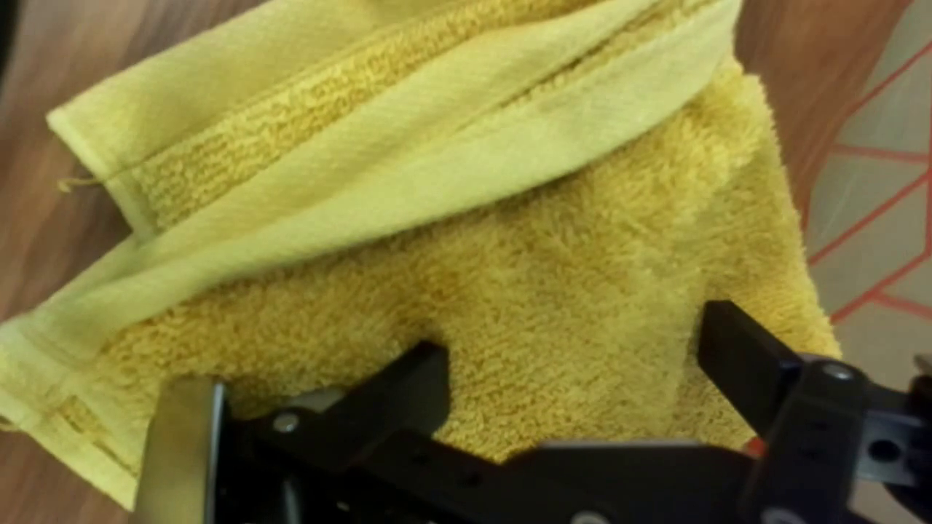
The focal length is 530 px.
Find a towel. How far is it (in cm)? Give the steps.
Location: (538, 247)
Opposite edges: (93, 264), (790, 197)
Span in pixels = √((790 − 93)² + (264 − 197)²) = 700 px
Real span ≈ 17.9 cm
Depth = focal length × real span ÷ span in pixels = 530 × 17.9 ÷ 700 = 13.6 cm
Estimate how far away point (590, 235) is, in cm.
14.4
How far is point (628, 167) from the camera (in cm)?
14.3
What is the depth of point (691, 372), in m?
0.167
